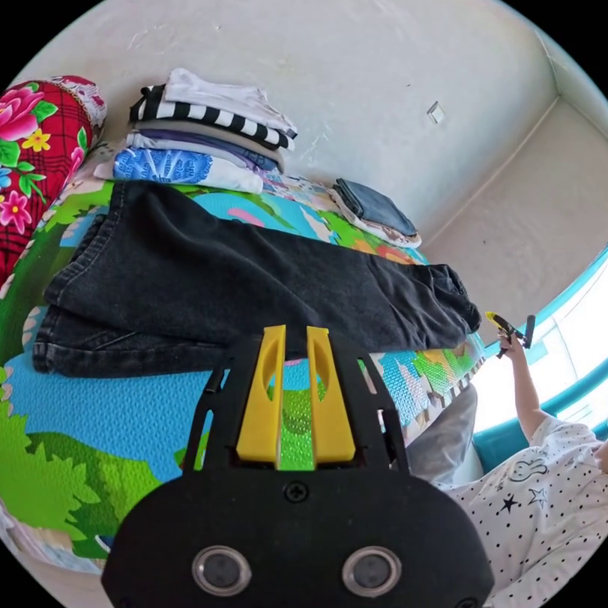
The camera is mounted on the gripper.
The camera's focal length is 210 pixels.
- Estimate the distance between the camera and the spot at pixel column 176, row 468.
(A) 106 mm
(B) 150 mm
(C) 74 mm
- B
- how far away is the spot at pixel column 187, row 306 from the camera in this shot
(A) 838 mm
(B) 574 mm
(C) 269 mm
(D) 393 mm
- C
- Farther one, the spot at pixel column 216, row 405 or the spot at pixel column 456, row 467?
(A) the spot at pixel column 216, row 405
(B) the spot at pixel column 456, row 467
- B
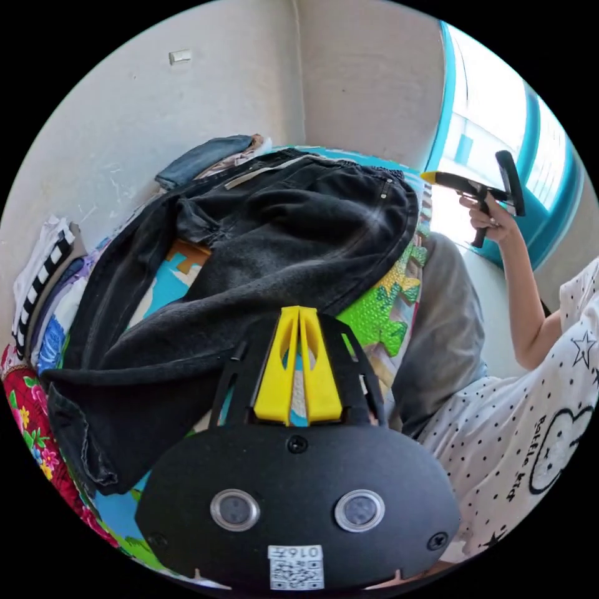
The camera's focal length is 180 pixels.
- Estimate the distance between the camera and the spot at pixel column 218, row 433.
(A) 46 mm
(B) 82 mm
(C) 146 mm
- A
- how far away is the spot at pixel column 398, row 246 from the camera in this shot
(A) 122 mm
(B) 199 mm
- B
- Farther one, the spot at pixel column 269, row 262 or the spot at pixel column 402, row 296?
(A) the spot at pixel column 269, row 262
(B) the spot at pixel column 402, row 296
- A
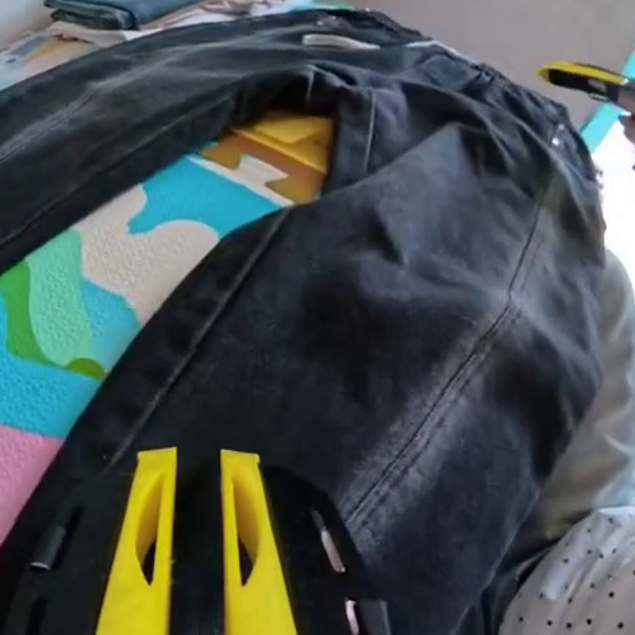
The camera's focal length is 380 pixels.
- Estimate the distance between the camera and the spot at pixel column 311, row 414.
(A) 437 mm
(B) 217 mm
- B
- how far away is the spot at pixel column 77, row 346 from the camera in this shot
(A) 218 mm
(B) 134 mm
- A
- Farther one, the spot at pixel column 123, row 284 or the spot at pixel column 8, row 439?
(A) the spot at pixel column 123, row 284
(B) the spot at pixel column 8, row 439
- A
